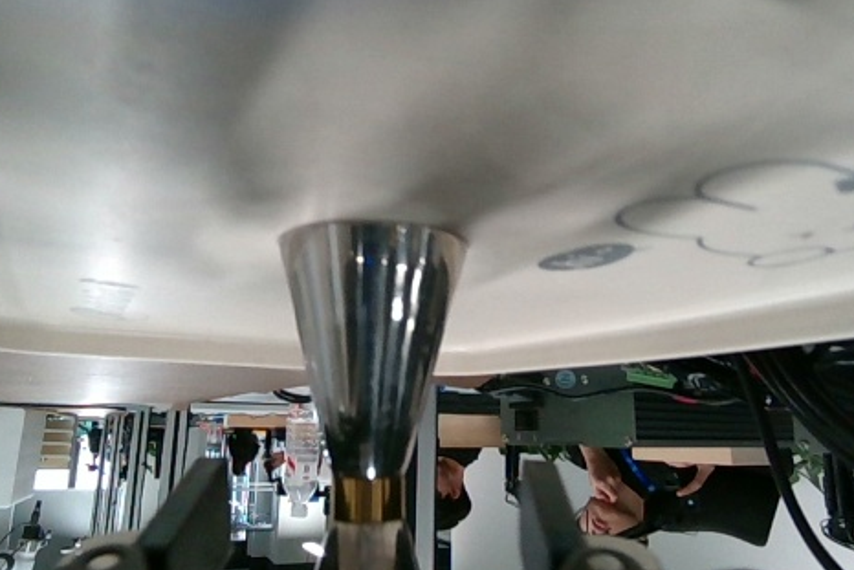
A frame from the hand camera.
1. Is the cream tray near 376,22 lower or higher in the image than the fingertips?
In the image, the cream tray near 376,22 appears higher than the fingertips.
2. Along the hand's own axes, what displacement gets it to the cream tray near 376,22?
The cream tray near 376,22 is 0.006 meters to the right, 0.093 meters up and 0.085 meters back.
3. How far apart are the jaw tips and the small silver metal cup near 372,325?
The gap is 0.055 meters.
